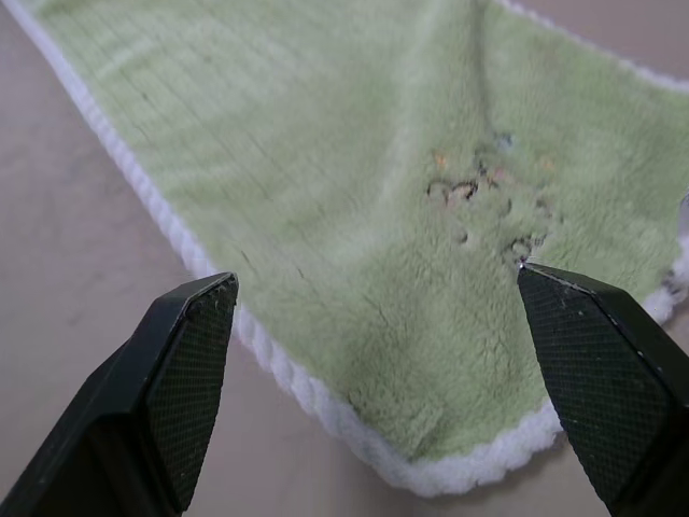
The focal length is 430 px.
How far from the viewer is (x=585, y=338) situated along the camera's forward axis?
0.247 ft

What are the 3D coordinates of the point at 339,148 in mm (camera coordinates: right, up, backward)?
(0, 46, -179)

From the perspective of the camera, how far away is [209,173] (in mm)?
180

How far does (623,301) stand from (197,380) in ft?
0.248

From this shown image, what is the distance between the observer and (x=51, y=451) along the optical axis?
52mm

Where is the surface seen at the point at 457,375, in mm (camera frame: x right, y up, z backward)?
(36, -36, -129)

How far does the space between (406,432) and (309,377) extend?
33 millimetres

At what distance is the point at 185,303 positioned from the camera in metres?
0.076

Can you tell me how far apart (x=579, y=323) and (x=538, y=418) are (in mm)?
59

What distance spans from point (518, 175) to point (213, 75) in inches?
6.09

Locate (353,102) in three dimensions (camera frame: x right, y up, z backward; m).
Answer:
(0.007, 0.071, -0.193)

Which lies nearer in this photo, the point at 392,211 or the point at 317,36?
the point at 392,211

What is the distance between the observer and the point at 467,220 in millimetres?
156

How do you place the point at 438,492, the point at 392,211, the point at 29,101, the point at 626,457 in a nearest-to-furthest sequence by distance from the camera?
1. the point at 626,457
2. the point at 438,492
3. the point at 392,211
4. the point at 29,101

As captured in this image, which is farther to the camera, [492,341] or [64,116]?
[64,116]

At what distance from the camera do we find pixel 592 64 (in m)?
0.204

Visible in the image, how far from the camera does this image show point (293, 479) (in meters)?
0.118

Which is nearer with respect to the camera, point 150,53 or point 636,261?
point 636,261

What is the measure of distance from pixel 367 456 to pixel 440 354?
1.47 inches

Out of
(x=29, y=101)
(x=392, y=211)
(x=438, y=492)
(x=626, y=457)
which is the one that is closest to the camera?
(x=626, y=457)

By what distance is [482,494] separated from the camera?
115 mm

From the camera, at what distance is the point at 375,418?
0.124m

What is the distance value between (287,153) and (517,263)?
0.101m
